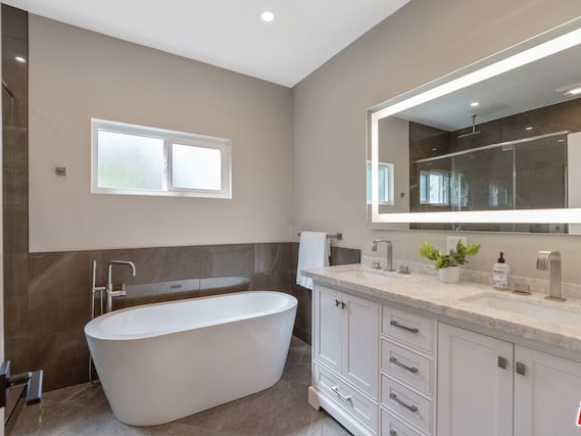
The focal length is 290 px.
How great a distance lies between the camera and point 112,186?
266 cm

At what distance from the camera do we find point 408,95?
216cm

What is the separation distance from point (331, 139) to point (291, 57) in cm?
88

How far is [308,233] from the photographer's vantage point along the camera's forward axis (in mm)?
3011

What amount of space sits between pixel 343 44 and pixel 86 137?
7.80 ft

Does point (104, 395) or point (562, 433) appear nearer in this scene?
point (562, 433)

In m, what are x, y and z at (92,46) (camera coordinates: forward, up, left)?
(2.52, 1.45, 1.67)

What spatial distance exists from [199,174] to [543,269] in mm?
2855

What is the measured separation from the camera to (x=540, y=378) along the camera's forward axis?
1002 mm

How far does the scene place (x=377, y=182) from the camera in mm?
2439

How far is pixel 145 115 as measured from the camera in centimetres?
274

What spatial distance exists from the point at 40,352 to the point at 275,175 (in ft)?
8.51

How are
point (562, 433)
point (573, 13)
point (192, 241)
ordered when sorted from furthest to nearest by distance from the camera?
point (192, 241) → point (573, 13) → point (562, 433)

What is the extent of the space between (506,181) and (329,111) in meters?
1.77

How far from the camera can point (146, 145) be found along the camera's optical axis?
9.38ft

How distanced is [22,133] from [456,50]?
3157mm

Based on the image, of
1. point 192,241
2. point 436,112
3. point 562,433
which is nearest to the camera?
point 562,433

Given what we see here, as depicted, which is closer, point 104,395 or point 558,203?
point 558,203

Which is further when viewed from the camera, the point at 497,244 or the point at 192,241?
the point at 192,241

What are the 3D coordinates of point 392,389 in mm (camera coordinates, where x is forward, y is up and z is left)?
(1528, -907, -542)

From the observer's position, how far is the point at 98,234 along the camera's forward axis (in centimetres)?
254

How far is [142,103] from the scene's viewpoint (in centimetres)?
272

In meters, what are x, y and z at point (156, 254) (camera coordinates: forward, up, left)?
(2.75, -0.34, 1.24)
